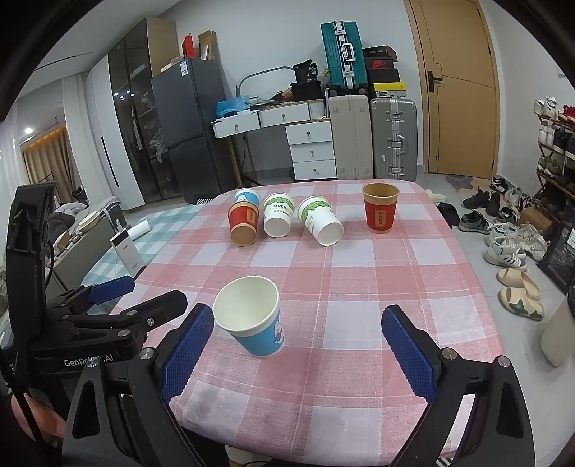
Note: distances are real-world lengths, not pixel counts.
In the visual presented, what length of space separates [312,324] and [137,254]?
2.158 ft

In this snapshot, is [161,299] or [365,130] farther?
[365,130]

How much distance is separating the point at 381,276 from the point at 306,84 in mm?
1633

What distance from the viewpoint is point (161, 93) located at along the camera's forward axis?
140.9 cm

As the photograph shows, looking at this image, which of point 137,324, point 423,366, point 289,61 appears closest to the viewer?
point 423,366

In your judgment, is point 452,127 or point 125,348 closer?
point 125,348

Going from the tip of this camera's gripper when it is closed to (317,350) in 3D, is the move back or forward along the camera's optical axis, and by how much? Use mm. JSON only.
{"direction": "forward", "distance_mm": 119}

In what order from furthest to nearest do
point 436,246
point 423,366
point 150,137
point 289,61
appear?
1. point 150,137
2. point 289,61
3. point 436,246
4. point 423,366

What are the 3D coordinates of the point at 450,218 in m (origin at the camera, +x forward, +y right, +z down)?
(1.186, 1.005, -0.195)

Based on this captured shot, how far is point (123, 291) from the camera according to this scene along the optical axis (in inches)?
7.15

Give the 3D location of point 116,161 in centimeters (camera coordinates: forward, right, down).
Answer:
(202.1, -238.9, -114.2)

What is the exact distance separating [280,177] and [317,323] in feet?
6.920

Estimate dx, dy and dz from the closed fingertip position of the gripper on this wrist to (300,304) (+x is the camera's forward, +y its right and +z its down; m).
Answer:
(0.184, 0.005, 0.045)

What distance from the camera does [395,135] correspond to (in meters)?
1.364

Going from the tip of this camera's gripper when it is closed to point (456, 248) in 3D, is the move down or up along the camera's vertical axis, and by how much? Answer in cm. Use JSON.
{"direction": "up", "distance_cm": 3.5}

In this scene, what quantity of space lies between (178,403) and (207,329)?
208mm

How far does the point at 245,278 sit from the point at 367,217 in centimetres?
28.2

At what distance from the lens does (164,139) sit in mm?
1871

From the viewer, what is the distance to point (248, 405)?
199 millimetres

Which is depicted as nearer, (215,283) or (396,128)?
(215,283)

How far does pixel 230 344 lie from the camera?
271 millimetres

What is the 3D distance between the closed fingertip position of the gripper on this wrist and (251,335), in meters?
0.099

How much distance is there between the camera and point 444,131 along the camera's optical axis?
5.305 ft

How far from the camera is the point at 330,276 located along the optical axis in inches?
13.72

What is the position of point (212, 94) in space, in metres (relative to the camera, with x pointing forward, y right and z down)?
(1.617, -0.809, -1.468)

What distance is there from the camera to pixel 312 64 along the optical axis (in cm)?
123.7

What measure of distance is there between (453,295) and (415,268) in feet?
0.268
